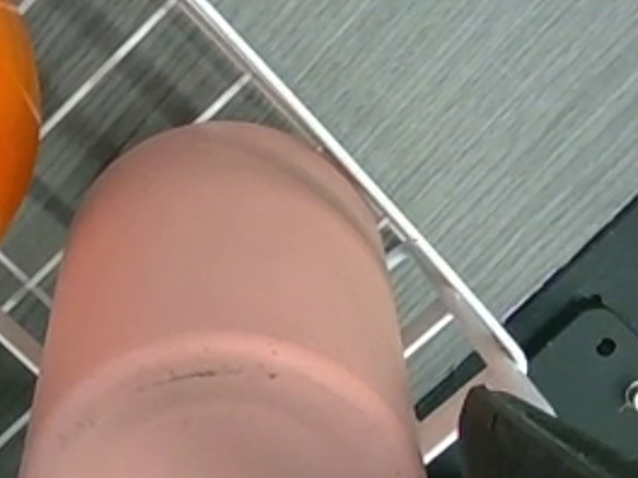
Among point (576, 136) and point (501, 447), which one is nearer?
point (501, 447)

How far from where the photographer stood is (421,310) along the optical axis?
0.313 metres

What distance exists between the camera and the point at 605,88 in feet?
0.997

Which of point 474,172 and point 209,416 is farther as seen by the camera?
point 474,172

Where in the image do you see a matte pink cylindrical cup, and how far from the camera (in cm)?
[218,414], 12.6 cm

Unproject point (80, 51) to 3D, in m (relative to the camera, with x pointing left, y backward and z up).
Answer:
(0.072, -0.283, 0.056)

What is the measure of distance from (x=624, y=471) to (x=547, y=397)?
21.9 cm

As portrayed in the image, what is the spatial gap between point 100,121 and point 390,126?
0.089 m

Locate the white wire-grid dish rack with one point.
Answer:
[267, 88]

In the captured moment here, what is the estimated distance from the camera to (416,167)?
0.994 ft

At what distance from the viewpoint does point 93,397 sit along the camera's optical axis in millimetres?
126

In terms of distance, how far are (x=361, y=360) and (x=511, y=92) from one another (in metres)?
0.184

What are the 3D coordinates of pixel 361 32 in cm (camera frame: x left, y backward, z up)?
(-1.2, -29.1, 6.2)

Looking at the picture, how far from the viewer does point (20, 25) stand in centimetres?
22.4

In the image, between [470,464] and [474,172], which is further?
[474,172]

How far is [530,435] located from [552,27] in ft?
0.658

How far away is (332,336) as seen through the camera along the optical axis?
0.450 feet

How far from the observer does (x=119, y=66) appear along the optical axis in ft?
0.935

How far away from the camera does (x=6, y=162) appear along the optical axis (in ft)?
0.688
